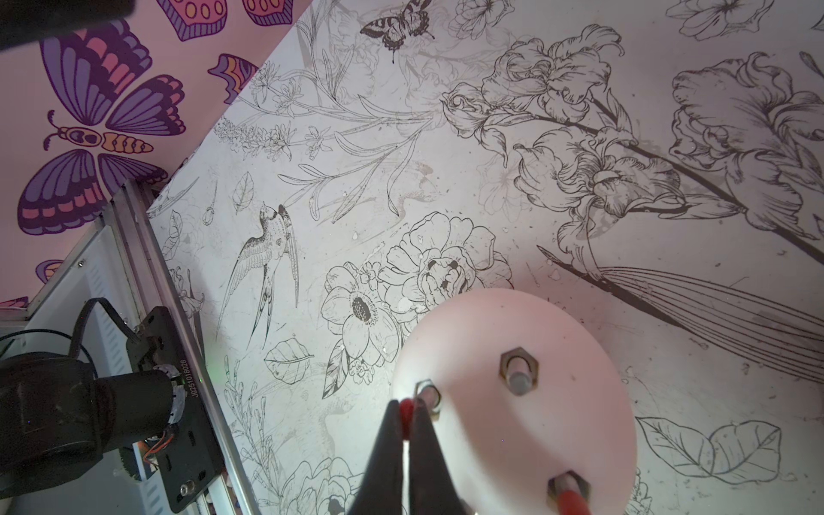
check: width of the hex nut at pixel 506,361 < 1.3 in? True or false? true
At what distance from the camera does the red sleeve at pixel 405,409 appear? about 3.7 in
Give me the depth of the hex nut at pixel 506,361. about 4.5 in
